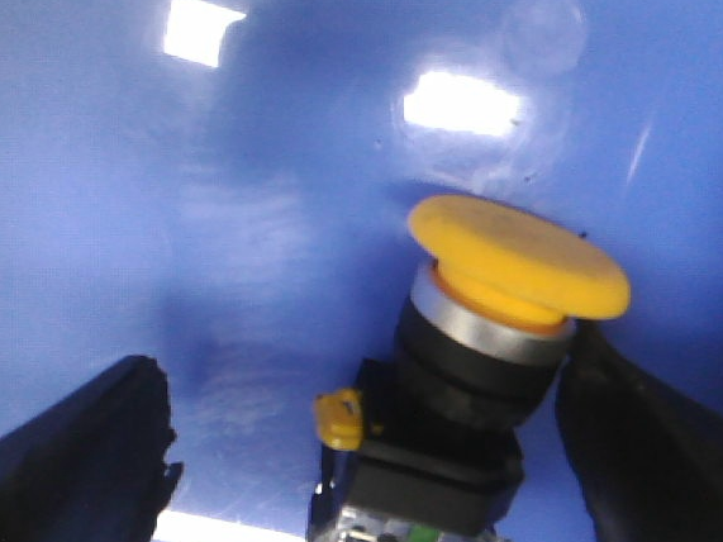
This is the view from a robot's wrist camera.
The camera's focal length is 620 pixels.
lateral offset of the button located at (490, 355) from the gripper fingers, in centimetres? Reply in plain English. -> 2.1 cm to the right, more or less.
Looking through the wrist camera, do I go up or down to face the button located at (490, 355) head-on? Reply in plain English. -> Go up.
